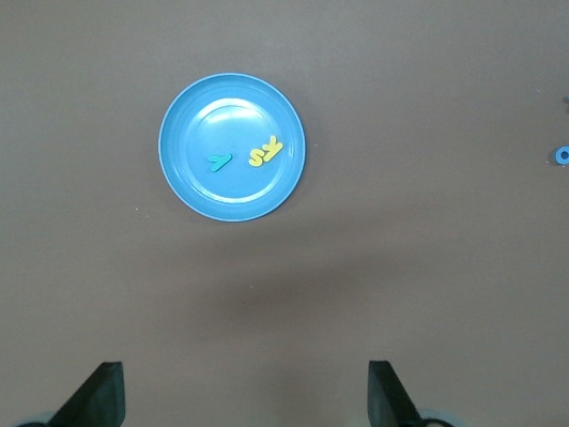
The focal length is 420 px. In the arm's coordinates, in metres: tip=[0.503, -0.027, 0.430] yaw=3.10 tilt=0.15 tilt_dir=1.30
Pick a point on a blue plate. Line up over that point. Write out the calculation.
Blue plate: pixel (231, 136)
Spot straight below the gripper: (276, 187)
Gap right in the image: about -0.060 m
Gap up in the image: about 0.071 m
Image right, in the arm's axes = (cos(yaw), sin(yaw)) = (cos(3.10), sin(3.10)) = (-0.999, 0.042)
Image up, in the arm's axes = (-sin(yaw), cos(yaw)) = (-0.042, -0.999)
Move = gap right * image right + gap up * image up = -0.060 * (-0.999, 0.042) + 0.071 * (-0.042, -0.999) = (0.057, -0.073) m
New position = tip + move = (0.503, -0.027) + (0.057, -0.073) = (0.560, -0.100) m
Distance to move = sqrt(0.057^2 + (-0.073)^2) = 0.093 m
Already lined up (within 0.02 m)? 0.093 >= 0.02, so no
